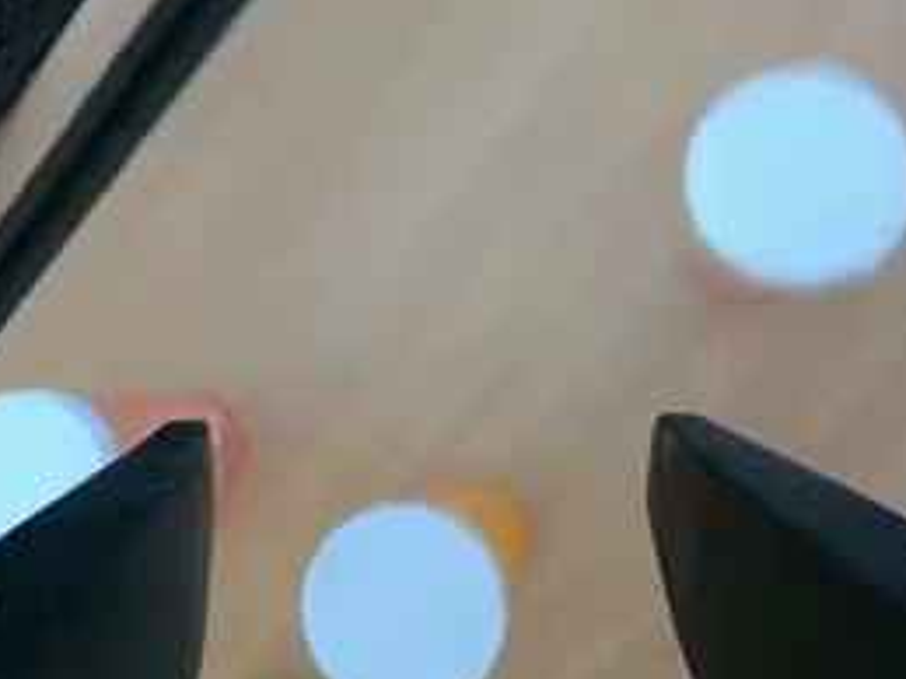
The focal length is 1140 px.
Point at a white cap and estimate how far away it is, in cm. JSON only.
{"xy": [799, 152], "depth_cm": 13.6}
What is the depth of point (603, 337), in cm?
20.1
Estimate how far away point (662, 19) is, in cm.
20.2
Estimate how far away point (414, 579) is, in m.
0.143
